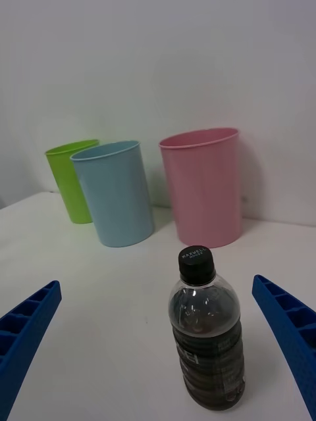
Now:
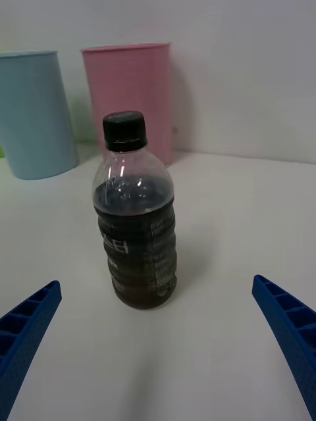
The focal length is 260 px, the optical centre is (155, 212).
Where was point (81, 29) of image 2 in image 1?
[159, 117]
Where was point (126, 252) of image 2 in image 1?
[196, 363]
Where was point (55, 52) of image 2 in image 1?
[138, 145]
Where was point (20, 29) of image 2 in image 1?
[111, 120]
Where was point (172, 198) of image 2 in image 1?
[238, 319]
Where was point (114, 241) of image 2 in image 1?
[185, 351]
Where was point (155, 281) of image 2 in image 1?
[222, 388]
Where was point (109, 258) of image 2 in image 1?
[181, 360]
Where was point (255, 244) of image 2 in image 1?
out of view
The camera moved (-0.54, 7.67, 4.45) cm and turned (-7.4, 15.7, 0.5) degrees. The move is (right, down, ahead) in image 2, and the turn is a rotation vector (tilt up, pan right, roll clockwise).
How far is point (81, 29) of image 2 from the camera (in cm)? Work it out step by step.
Match in image 1: (159, 117)
Lens distortion: too large to triangulate
Estimated depth ~ 55.2 cm
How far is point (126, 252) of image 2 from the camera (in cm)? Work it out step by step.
Match in image 1: (196, 363)
Lens distortion: small
With the camera's turn undone = (196, 363) rotated by (7.4, -15.7, -0.5) degrees = (125, 320)
Parallax in y = 320 - 252 = 68 px
Pixels from centre = 320 - 212 = 108 px
Depth = (focal length * move down - pixels from centre * move ahead) / parallax = (260 * 7.67 - 108 * 4.45) / 68 = (1994.2 - 480.6) / 68 = 1513.6 / 68 = 22.3 cm
